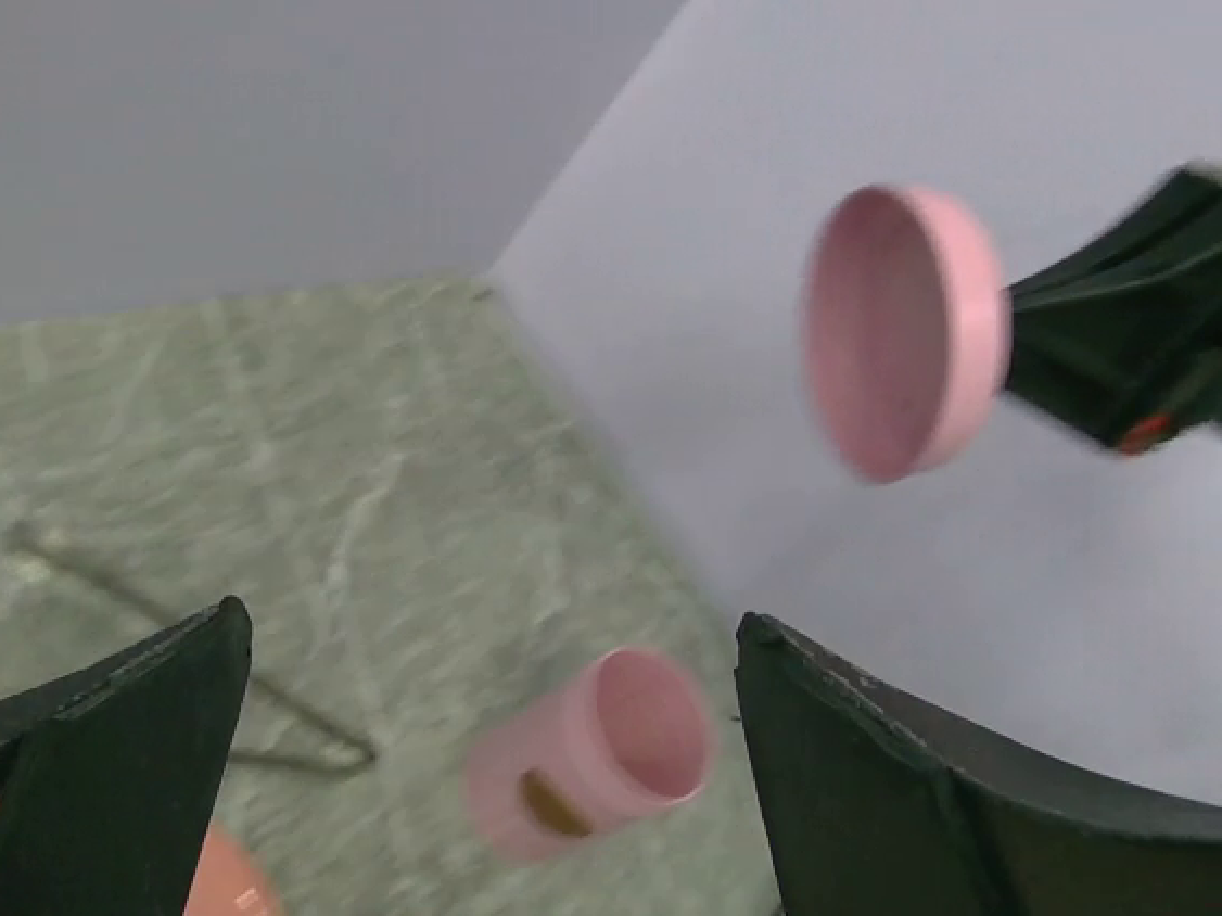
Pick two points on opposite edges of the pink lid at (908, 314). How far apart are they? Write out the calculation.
Real span ~ 9.9 cm
Edges: (908, 189), (908, 474)
Span in pixels = 474 - 189 = 285 px
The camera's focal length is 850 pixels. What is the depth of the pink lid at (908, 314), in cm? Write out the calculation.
Depth = focal length * real span / span in pixels = 850 * 9.9 / 285 = 29.5 cm
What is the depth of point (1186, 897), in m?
0.049
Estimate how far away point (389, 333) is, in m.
0.843
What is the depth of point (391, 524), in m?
0.715
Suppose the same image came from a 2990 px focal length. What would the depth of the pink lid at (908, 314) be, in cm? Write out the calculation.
Depth = focal length * real span / span in pixels = 2990 * 9.9 / 285 = 103.9 cm
